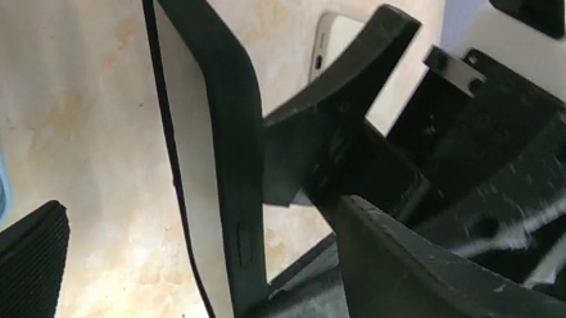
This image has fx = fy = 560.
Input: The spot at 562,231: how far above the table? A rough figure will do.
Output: Its height is 188 millimeters.
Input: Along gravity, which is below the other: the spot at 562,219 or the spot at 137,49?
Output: It's the spot at 137,49.
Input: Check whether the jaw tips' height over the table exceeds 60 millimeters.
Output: yes
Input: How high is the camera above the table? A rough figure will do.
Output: The camera is at 196 millimeters.
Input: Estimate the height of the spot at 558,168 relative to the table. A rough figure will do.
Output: It's 183 millimeters up.
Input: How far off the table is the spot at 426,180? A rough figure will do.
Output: Its height is 138 millimeters.
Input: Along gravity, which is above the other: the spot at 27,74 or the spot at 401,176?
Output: It's the spot at 401,176.
